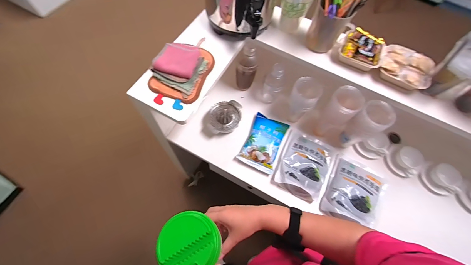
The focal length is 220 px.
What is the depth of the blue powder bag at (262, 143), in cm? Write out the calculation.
Opposite edges: (273, 119), (253, 167)
Actual size ≈ 20.2 cm
Size in pixels = √((273 - 253)² + (167 - 119)²) = 52 px
Distance from the camera = focal length × actual size / size in pixels = 220 × 20.2 / 52 = 85.5 cm
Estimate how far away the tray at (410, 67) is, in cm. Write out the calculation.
Opposite edges: (380, 60), (431, 80)
Actual size ≈ 17.8 cm
Size in pixels = √((431 - 380)² + (80 - 60)²) = 55 px
Distance from the camera = focal length × actual size / size in pixels = 220 × 17.8 / 55 = 71.2 cm
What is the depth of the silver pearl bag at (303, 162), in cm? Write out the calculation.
Opposite edges: (317, 139), (293, 194)
Actual size ≈ 22.8 cm
Size in pixels = √((317 - 293)² + (194 - 139)²) = 60 px
Distance from the camera = focal length × actual size / size in pixels = 220 × 22.8 / 60 = 83.6 cm
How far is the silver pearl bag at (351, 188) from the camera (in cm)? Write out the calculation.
Opposite edges: (363, 165), (344, 219)
Actual size ≈ 20.4 cm
Size in pixels = √((363 - 344)² + (219 - 165)²) = 57 px
Distance from the camera = focal length × actual size / size in pixels = 220 × 20.4 / 57 = 78.7 cm
